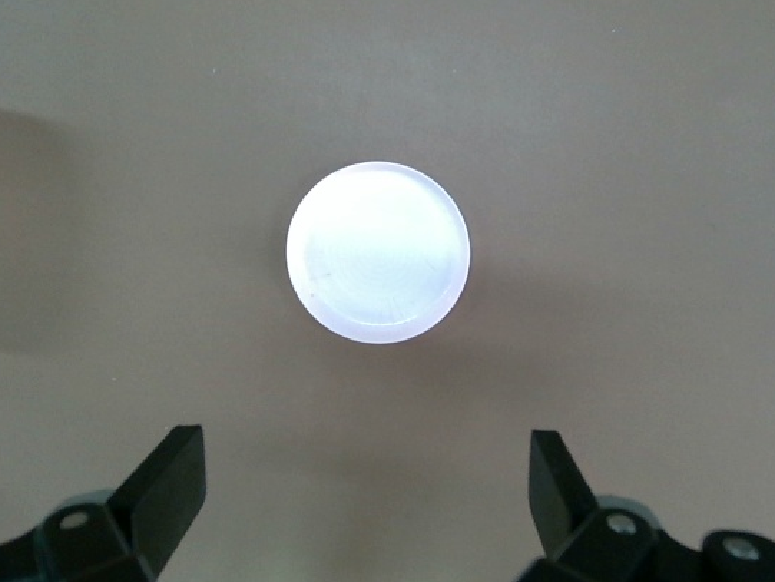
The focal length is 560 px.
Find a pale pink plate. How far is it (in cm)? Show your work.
Location: (377, 254)
Edge pixels: (285, 253), (470, 253)
Size in the image = 470 - 285 = 185 px
Real size ≈ 18.7 cm
Depth = focal length × real size / size in the image = 560 × 18.7 / 185 = 56.6 cm
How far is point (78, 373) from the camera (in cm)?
60.2
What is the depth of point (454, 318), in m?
0.582
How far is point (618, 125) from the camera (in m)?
0.553
